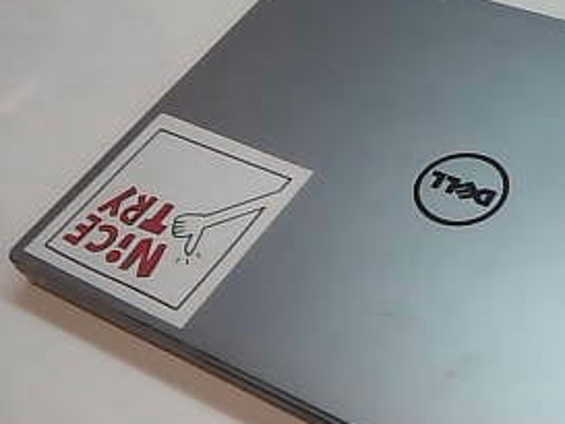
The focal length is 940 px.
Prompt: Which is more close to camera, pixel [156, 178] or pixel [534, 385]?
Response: Pixel [534, 385] is nearer.

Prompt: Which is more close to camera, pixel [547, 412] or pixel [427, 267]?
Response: Pixel [547, 412] is nearer.

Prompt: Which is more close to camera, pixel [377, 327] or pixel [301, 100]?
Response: Pixel [377, 327] is nearer.

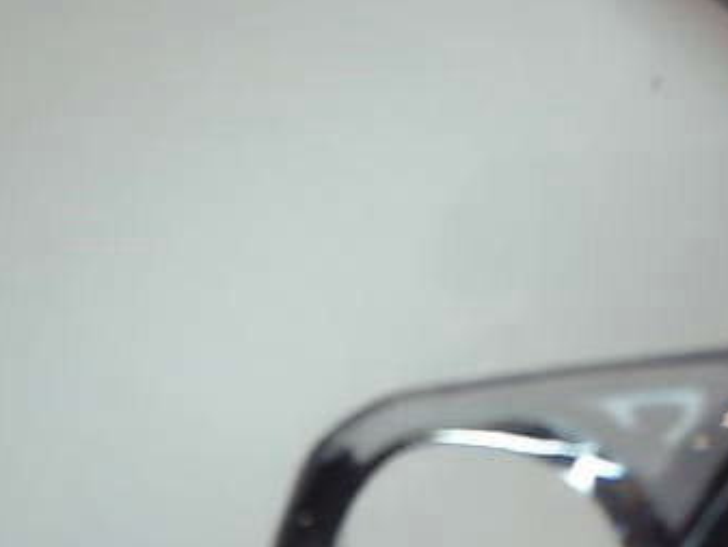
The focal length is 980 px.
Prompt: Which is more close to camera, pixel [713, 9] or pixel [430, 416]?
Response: Pixel [430, 416] is nearer.

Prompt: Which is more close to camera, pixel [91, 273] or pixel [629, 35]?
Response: Pixel [91, 273] is nearer.

